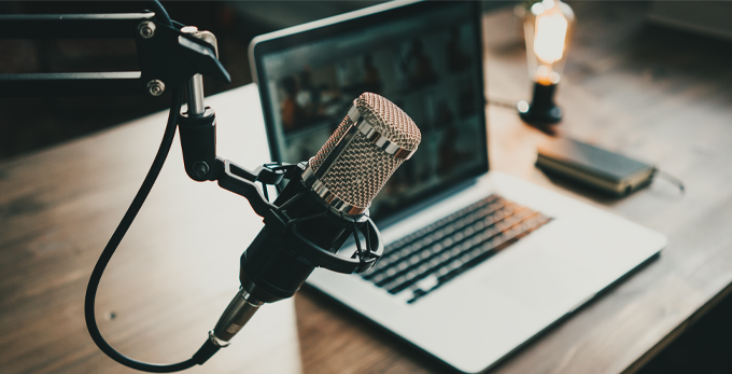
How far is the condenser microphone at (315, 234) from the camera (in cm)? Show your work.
Edges: (396, 105), (218, 345)
True size across the view ≈ 20.3 cm
Size in the image = √((396 - 218)² + (345 - 105)²) = 299 px
Focal length ≈ 560 px
Depth = focal length · true size / size in the image = 560 · 20.3 / 299 = 38.0 cm
